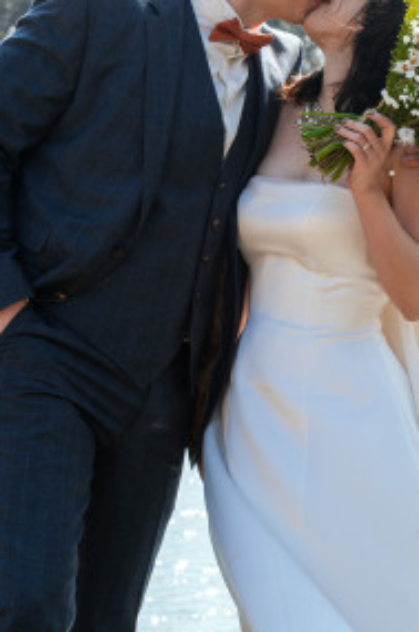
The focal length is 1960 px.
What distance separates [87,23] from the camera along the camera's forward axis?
156 inches

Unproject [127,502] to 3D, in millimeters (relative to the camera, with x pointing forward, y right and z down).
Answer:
(3940, -165, 374)

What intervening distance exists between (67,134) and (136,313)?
15.2 inches

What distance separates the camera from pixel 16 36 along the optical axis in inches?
156

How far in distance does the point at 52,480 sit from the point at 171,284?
1.58ft

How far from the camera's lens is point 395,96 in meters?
4.15

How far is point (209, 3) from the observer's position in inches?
162

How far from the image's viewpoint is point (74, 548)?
3.75 metres

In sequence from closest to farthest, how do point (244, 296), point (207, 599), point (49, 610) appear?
point (49, 610)
point (244, 296)
point (207, 599)

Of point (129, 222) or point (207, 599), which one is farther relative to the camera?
point (207, 599)

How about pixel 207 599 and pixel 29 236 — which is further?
pixel 207 599

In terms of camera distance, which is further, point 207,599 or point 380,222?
point 207,599

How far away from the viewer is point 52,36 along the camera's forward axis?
3931 mm

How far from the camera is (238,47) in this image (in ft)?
13.6

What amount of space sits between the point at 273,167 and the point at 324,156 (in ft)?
0.70

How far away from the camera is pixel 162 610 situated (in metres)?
10.8

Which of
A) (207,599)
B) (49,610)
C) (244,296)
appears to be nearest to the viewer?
(49,610)

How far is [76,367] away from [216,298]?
41 centimetres

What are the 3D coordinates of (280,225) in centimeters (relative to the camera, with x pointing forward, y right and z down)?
(421, 15, -19)

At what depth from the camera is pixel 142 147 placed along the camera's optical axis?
392 centimetres

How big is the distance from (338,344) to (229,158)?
18.3 inches

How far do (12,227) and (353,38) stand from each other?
94cm

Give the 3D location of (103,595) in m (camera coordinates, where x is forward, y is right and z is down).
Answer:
(3.96, -0.21, 0.56)
